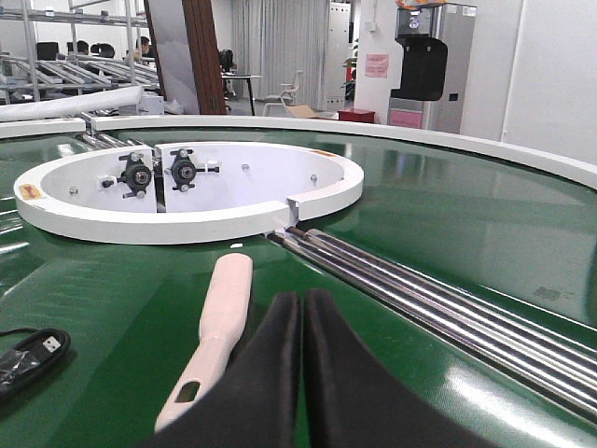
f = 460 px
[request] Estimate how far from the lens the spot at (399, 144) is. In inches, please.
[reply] 57.6 in
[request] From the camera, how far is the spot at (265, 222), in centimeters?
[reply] 67.5 cm
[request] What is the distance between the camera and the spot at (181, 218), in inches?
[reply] 25.0 in
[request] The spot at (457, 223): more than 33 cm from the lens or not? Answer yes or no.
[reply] yes
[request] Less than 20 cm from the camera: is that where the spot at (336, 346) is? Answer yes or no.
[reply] yes
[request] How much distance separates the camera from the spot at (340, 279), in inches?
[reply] 22.3 in
